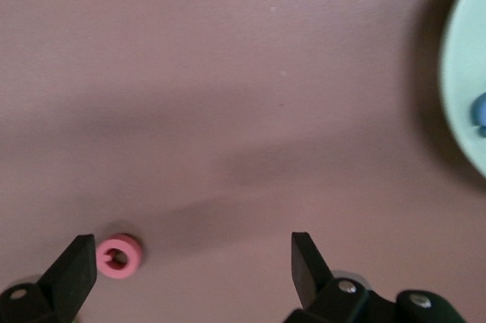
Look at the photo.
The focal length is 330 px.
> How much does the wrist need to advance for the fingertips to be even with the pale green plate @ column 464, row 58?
~0.055 metres
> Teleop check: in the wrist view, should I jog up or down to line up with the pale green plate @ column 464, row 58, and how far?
0.092 metres up
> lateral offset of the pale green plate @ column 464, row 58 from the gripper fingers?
0.170 metres to the right
